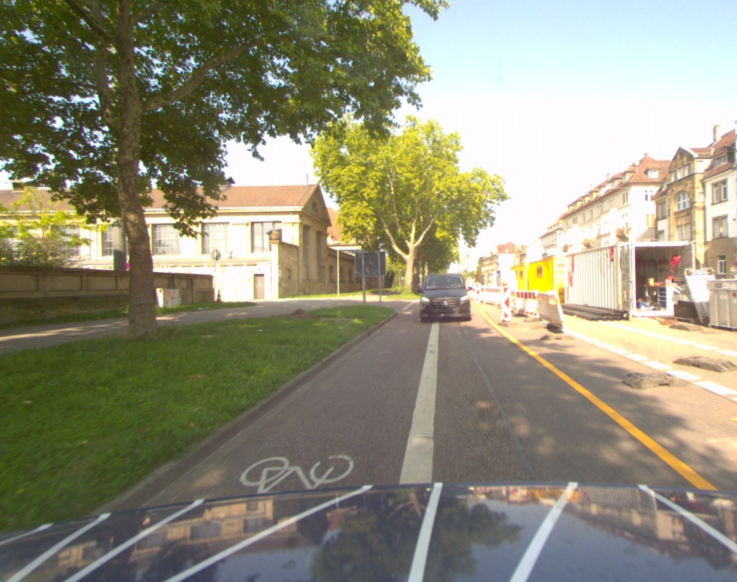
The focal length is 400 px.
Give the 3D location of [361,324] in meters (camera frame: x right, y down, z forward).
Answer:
(-0.08, 1.16, 14.00)

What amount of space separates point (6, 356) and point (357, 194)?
30990 millimetres

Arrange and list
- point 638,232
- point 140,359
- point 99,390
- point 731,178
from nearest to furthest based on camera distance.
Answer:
point 99,390 → point 140,359 → point 731,178 → point 638,232

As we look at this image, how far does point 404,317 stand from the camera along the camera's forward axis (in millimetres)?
18344

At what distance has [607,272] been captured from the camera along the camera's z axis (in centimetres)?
1344

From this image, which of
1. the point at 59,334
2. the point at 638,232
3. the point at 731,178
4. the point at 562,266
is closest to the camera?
the point at 59,334

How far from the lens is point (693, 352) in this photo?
23.0ft

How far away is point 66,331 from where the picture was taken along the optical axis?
1320 cm

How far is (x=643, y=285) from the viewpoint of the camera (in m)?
14.8

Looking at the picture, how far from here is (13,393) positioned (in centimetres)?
593

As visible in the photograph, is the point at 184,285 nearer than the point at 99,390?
No

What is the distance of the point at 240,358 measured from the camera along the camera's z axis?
8.15 meters

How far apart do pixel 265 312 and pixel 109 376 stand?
12188mm

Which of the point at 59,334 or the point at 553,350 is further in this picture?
the point at 59,334

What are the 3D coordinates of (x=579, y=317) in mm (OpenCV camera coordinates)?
(7753, 974, 13390)

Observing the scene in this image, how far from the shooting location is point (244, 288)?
33660mm

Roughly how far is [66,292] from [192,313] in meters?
4.18

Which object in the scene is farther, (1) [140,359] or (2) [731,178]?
(2) [731,178]

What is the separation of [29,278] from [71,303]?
1523mm

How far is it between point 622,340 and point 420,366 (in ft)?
17.9

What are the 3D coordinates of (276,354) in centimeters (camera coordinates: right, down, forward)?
(-175, 128, 862)

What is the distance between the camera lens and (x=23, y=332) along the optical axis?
1303cm

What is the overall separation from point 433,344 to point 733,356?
252 inches
